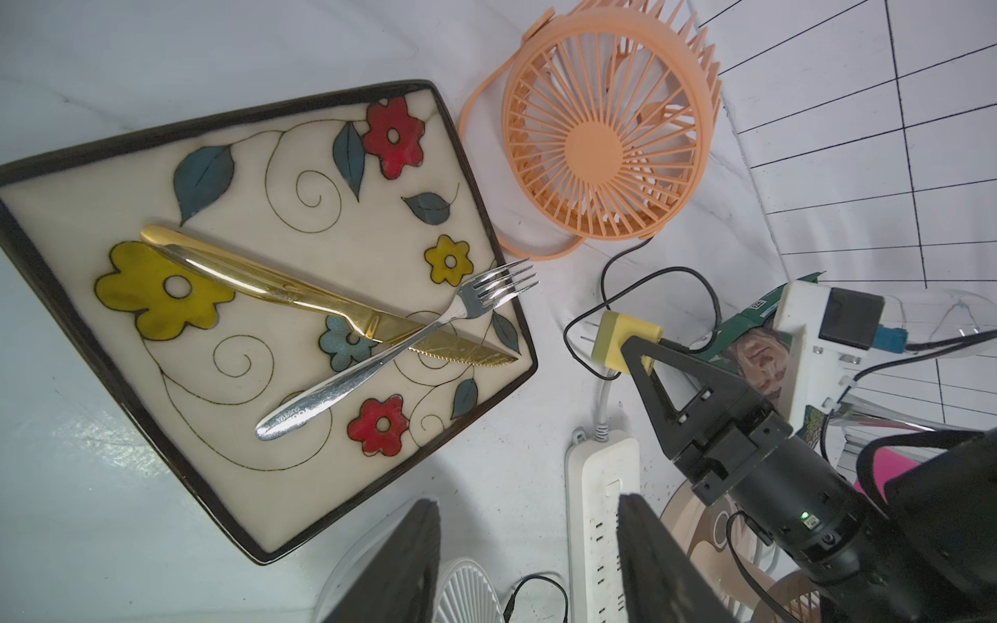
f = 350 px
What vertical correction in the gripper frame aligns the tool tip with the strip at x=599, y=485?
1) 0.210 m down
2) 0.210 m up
1)

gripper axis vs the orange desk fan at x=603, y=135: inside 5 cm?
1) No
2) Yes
1)

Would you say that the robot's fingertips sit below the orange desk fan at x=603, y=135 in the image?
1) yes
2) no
1)

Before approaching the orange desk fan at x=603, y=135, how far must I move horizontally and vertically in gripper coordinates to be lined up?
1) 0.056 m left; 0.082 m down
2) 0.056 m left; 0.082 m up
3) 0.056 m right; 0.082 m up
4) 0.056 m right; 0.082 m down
3)

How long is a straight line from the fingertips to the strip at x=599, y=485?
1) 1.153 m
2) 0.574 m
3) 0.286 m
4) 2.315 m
3)

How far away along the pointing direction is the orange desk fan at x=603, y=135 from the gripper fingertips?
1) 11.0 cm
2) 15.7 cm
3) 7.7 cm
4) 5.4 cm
2)

